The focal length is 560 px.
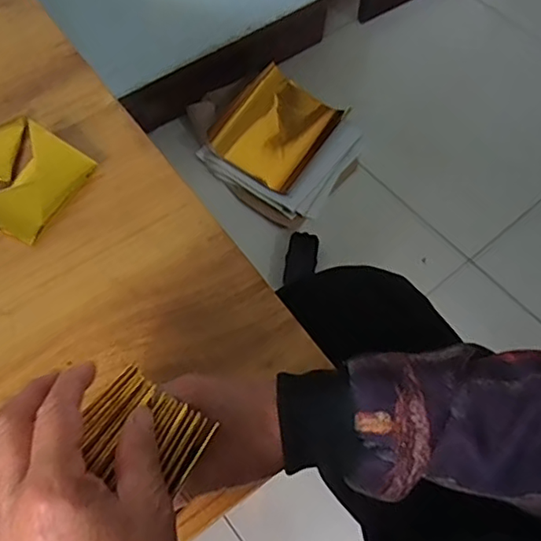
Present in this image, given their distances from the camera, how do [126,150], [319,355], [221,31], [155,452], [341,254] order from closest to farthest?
[155,452]
[319,355]
[126,150]
[341,254]
[221,31]

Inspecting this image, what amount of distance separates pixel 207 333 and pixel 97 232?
13.0 centimetres

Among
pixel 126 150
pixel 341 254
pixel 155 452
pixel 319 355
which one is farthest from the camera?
pixel 341 254

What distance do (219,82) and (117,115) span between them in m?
0.650

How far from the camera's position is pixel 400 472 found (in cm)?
32.3

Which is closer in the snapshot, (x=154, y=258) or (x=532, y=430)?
(x=532, y=430)

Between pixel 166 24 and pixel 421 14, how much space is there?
2.141ft

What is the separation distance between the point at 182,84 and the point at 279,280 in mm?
456

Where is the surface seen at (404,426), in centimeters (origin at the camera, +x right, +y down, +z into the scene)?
(7.3, 8.5, 31.8)

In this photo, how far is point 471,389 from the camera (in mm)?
330

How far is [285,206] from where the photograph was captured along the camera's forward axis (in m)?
1.020

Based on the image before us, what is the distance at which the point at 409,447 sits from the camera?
317mm

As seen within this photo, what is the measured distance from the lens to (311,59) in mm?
1239

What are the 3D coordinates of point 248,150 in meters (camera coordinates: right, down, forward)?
(-0.043, -0.235, 1.093)

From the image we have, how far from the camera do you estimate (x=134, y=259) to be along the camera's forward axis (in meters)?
0.456

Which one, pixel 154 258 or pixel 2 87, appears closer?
pixel 154 258

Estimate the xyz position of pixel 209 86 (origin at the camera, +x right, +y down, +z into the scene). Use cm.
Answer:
(-12.4, -37.3, 112.4)

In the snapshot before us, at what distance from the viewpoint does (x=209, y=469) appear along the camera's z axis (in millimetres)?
327

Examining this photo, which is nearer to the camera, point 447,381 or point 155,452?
point 155,452

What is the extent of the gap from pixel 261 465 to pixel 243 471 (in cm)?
1.1

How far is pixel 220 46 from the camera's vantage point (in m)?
1.089

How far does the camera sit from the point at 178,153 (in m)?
1.089

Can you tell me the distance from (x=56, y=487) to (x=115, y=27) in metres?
0.952
